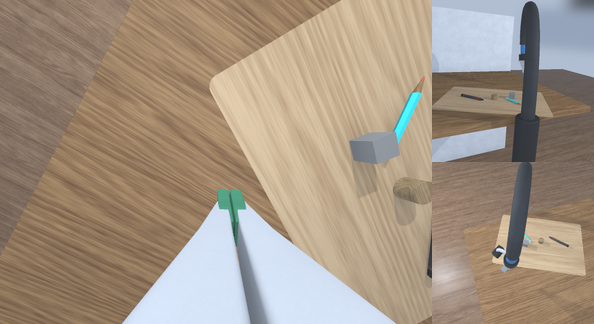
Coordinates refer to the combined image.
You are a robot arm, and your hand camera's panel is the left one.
Estimate the distance between the camera and the cube. Measure in metres. 0.17 metres
Estimate the left/right move needed to align the gripper with the cube. Measure in metres. right by 0.17 metres
I need the offset from my fingertips to the pencil seen at (409, 110) along my own left/right, up/down and forward/back axes. Measure in metres. right by 0.23 metres, up by 0.07 metres, forward by 0.10 metres
Quick one: fingertip distance to the cylinder? Measure in metres. 0.25 metres
